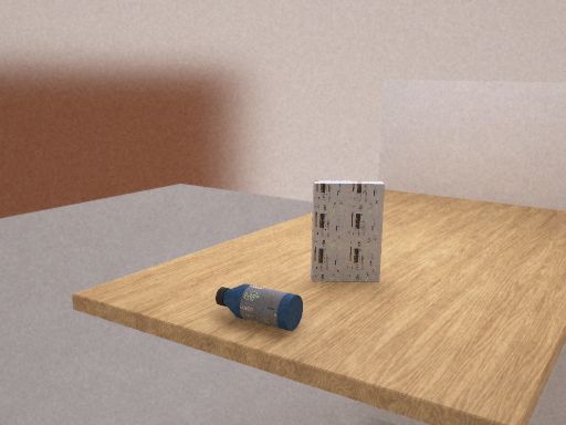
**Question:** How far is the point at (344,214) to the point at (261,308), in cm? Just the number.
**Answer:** 29

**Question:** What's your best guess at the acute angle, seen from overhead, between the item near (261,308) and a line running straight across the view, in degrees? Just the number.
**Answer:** 30

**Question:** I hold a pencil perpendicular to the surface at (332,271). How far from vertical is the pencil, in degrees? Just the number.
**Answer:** 90

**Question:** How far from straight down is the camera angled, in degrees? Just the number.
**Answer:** 78

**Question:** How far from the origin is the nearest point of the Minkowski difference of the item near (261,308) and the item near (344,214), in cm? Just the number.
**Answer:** 19

